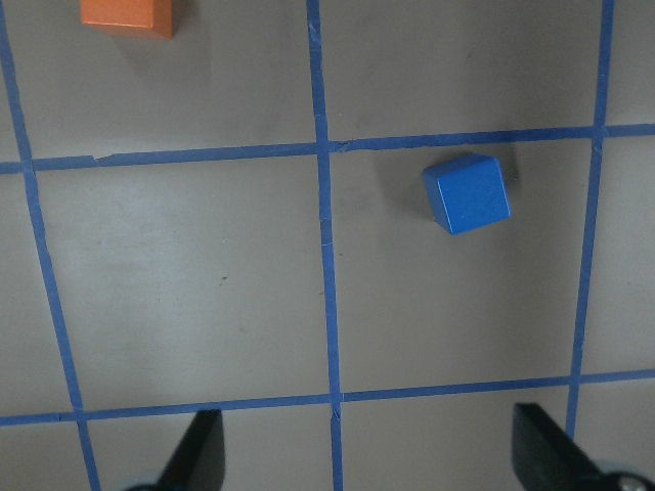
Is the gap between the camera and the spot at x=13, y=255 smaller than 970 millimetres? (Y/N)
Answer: Y.
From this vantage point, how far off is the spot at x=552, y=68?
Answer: 391 millimetres or so.
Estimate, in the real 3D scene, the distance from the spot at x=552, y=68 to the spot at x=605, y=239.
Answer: Straight line: 161 millimetres.
